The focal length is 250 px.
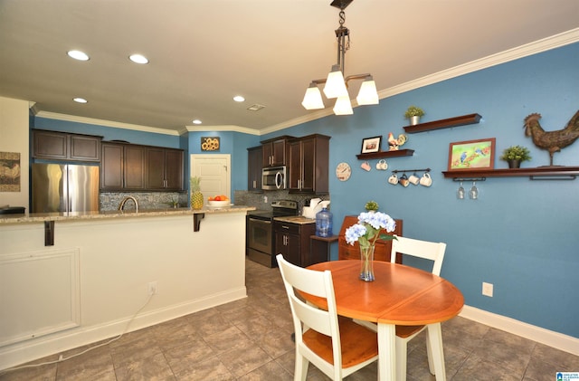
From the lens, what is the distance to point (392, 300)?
1.31 meters

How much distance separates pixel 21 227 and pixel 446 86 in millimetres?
4071

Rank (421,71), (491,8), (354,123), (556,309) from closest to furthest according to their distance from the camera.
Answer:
(491,8) → (556,309) → (421,71) → (354,123)

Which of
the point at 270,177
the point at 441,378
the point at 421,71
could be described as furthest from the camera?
the point at 270,177

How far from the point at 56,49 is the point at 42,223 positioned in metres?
1.61

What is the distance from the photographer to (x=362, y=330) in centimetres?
151

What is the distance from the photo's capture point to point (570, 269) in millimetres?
2062

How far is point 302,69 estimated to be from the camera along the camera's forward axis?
2688 mm

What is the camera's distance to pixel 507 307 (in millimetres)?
2348

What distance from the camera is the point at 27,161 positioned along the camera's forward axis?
12.0 feet

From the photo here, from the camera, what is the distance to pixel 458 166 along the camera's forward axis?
2617mm

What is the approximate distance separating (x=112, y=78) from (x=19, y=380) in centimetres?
287

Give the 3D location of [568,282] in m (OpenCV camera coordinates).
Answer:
(2.29, 0.76, 2.07)

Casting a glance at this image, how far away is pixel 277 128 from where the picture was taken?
5156 millimetres

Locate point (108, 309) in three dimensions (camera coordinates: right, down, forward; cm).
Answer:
(-160, 104, 222)

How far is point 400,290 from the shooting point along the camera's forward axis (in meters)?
1.43

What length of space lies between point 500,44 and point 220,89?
2943 mm

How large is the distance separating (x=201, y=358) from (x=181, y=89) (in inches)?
118

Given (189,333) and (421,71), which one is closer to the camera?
(189,333)

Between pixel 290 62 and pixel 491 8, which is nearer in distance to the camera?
pixel 491 8

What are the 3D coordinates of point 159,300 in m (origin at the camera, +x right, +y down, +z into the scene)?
(-1.28, 1.08, 2.49)

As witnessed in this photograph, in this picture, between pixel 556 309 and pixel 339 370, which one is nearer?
pixel 339 370

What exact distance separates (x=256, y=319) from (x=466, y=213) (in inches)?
94.5
